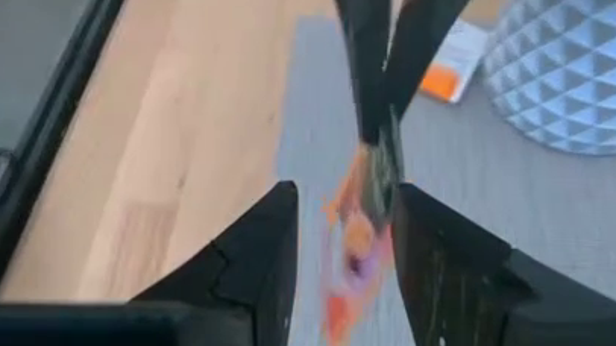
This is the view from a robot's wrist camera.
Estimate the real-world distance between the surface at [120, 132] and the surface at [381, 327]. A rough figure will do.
213 mm

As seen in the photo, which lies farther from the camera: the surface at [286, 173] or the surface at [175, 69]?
the surface at [175, 69]

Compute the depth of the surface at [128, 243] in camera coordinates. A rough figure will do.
297 mm

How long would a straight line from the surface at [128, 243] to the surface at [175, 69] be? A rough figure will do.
141 mm

